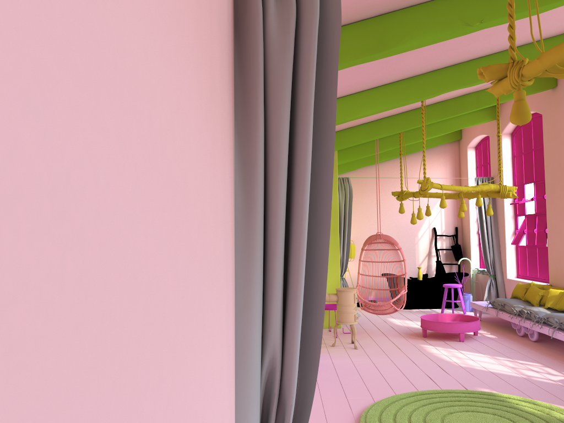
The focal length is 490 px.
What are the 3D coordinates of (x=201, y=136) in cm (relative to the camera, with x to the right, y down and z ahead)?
(-17, -17, 103)

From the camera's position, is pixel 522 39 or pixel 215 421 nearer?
pixel 215 421

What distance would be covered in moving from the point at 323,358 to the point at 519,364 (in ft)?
7.76

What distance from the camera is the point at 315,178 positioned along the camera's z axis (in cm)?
181

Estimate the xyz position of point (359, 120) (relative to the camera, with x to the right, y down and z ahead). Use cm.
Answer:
(114, -143, 721)

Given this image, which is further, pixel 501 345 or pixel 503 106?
pixel 503 106

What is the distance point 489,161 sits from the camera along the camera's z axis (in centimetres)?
1062

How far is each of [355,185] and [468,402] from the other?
776cm

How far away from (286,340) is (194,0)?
1.14m

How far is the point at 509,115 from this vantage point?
363 inches

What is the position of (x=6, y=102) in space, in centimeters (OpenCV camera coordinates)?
(-17, -7, 30)

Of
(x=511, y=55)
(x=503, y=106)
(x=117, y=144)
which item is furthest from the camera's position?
(x=503, y=106)

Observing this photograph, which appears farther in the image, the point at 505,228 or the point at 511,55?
the point at 505,228

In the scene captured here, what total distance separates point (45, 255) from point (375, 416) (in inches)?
167

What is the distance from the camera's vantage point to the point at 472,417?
4047 mm

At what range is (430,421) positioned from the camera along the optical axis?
3.99m

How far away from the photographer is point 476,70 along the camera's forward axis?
5557 millimetres

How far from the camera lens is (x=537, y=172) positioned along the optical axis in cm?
867

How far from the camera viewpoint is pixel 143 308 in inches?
22.6

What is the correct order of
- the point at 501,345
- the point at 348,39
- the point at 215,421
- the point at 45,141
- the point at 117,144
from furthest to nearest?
1. the point at 501,345
2. the point at 348,39
3. the point at 215,421
4. the point at 117,144
5. the point at 45,141

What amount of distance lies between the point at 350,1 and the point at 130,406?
315cm

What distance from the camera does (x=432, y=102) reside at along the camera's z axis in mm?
7470

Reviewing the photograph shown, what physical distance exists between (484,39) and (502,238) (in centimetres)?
568
